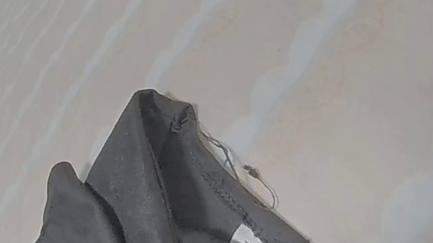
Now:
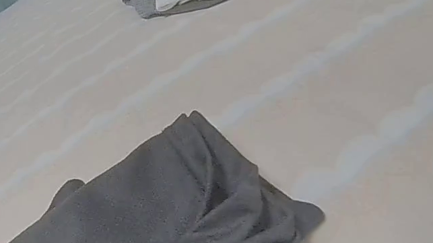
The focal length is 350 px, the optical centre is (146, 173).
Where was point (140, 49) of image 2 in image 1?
[89, 6]
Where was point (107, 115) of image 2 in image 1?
[77, 84]
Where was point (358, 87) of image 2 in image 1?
out of view
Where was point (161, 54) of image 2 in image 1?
[107, 4]
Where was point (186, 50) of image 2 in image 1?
out of view
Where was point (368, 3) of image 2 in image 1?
out of view
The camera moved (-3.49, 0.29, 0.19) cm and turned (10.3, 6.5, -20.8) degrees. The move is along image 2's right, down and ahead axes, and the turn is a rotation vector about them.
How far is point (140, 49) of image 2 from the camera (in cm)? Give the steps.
In image 1: (89, 6)
Lens distortion: too large to triangulate
Depth ≈ 32.9 cm
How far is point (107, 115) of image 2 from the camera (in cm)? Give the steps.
In image 1: (77, 84)
Lens distortion: small
With the camera's turn undone = (77, 84) rotated by (-10.3, -6.5, 20.8) degrees = (64, 121)
Disparity in x = 64 - 107 = -43 px
Pixels from centre = 64 - 146 = -82 px
Depth = (focal length * move right - pixels from centre * move ahead) / disparity = (350 * (-3.49) - (-82) * 0.19) / (-43) = (-1221.5 - (-15.58)) / (-43) = -1205.92 / (-43) = 28.0 cm
